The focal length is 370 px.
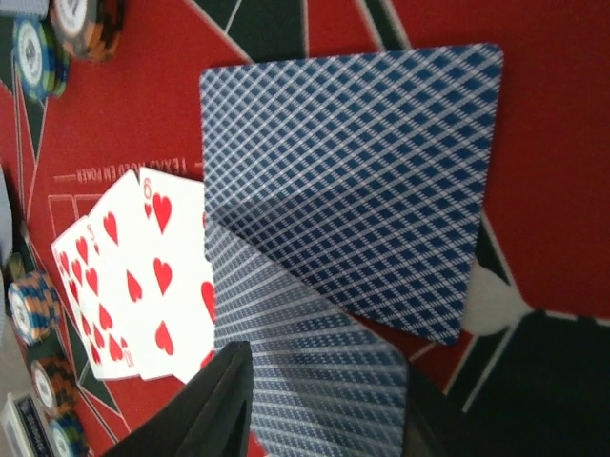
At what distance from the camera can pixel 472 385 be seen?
8.3 cm

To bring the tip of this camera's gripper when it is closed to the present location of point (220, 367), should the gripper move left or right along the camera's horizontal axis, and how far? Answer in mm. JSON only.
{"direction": "left", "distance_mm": 18}

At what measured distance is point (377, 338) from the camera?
0.088m

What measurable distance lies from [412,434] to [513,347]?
0.031 meters

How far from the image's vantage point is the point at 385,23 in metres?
0.080

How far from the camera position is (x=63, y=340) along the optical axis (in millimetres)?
246

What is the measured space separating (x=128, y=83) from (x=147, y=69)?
0.014 metres

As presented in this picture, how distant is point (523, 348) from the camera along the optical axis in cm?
7.5

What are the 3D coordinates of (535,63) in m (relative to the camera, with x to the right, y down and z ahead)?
(0.041, -0.029, 0.065)

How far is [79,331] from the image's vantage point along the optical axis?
0.734 ft

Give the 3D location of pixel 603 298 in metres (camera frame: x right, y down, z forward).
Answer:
(0.054, 0.012, 0.066)

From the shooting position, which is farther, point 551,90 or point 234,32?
point 234,32

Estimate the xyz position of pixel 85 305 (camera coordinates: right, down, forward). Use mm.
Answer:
(-123, 43, 208)

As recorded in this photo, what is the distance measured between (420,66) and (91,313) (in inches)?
8.18

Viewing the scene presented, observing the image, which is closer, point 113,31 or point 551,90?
point 551,90

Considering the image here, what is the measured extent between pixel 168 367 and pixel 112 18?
0.461 feet

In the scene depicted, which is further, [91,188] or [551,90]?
[91,188]

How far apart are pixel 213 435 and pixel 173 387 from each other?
0.119m

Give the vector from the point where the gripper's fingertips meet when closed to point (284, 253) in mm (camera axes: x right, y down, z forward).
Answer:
(-7, -27, 12)

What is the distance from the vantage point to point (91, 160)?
0.576 feet

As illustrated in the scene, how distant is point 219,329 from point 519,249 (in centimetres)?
9.9

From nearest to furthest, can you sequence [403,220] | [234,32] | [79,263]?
[403,220], [234,32], [79,263]

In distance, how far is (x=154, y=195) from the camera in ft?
0.472

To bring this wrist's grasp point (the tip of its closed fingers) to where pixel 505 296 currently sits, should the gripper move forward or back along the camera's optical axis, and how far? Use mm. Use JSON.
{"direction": "back", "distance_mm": 20}

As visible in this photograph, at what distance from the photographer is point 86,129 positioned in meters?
0.173

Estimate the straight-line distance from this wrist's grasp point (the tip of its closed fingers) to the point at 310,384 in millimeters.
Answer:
12

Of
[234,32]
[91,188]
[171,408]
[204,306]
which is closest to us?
[171,408]
